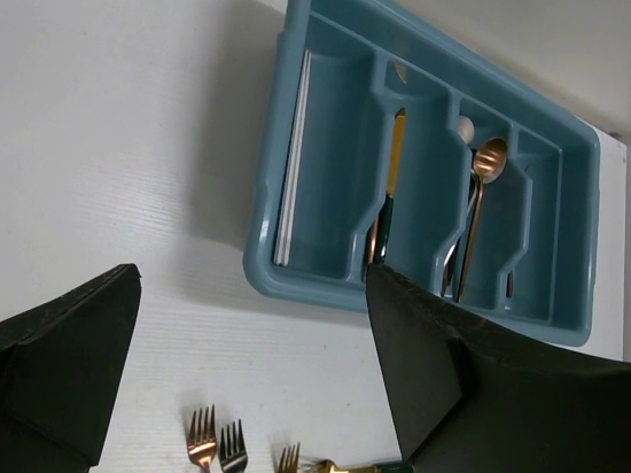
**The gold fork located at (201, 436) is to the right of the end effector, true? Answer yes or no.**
No

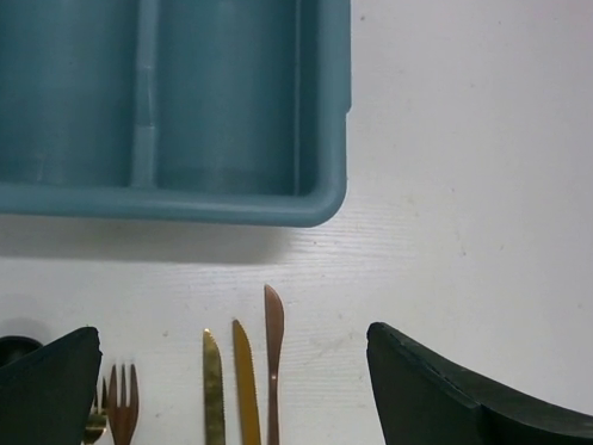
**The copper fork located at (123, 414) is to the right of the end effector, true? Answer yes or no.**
No

